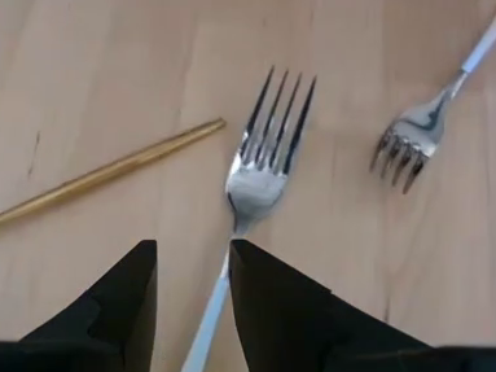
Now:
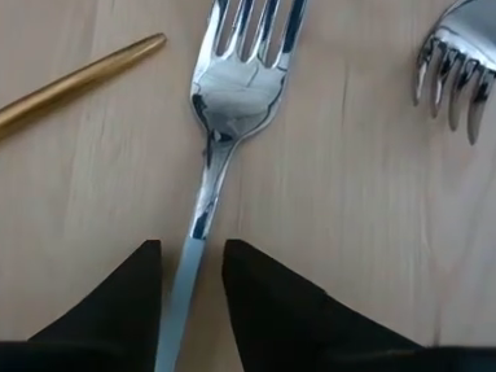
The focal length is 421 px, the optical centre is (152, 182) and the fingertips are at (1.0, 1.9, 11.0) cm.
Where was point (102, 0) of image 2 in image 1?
[187, 95]
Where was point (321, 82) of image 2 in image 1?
[319, 155]
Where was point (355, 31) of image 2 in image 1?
[341, 125]
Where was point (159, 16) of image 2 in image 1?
[222, 108]
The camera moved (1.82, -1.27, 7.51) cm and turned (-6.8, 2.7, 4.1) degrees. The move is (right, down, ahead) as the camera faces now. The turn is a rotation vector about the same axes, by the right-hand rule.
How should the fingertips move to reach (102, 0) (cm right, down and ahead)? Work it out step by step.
Match in image 1: (187, 95)
Lens distortion: small
With the camera's turn undone = (187, 95) rotated by (6.8, -2.7, -4.1) degrees = (160, 40)
Shift in x = 160 - 102 = 58 px
Pixels from centre = 160 - 152 = 8 px
Depth = (focal length * move right - pixels from centre * move ahead) / shift = (421 * 1.82 - 8 * 7.51) / 58 = (766.22 - 60.08) / 58 = 706.14 / 58 = 12.2 cm
Right of the camera = (x - centre x) * depth / focal length = (102 - 152) * 12.2 / 421 = -1.4 cm
Down from the camera = (y - centre y) * depth / focal length = (0 - 182) * 12.2 / 421 = -5.3 cm
From the fingertips = (right, down, depth) - fingertips = (-1.4, -5.3, 12.2) - (1.0, 1.9, 11.0) = (-2.4, -7.2, 1.2) cm
Between the fingers? no
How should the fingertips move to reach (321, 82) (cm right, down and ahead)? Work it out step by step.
Match in image 1: (319, 155)
Lens distortion: small
With the camera's turn undone = (319, 155) rotated by (6.8, -2.7, -4.1) degrees = (295, 94)
Shift in x = 295 - 321 = -26 px
Pixels from centre = 295 - 152 = 143 px
Depth = (focal length * move right - pixels from centre * move ahead) / shift = (421 * 1.82 - 143 * 7.51) / (-26) = (766.22 - 1073.93) / (-26) = -307.71 / (-26) = 11.8 cm
Right of the camera = (x - centre x) * depth / focal length = (321 - 152) * 11.8 / 421 = 4.7 cm
Down from the camera = (y - centre y) * depth / focal length = (82 - 182) * 11.8 / 421 = -2.8 cm
From the fingertips = (right, down, depth) - fingertips = (4.7, -2.8, 11.8) - (1.0, 1.9, 11.0) = (3.7, -4.7, 0.8) cm
Between the fingers? no
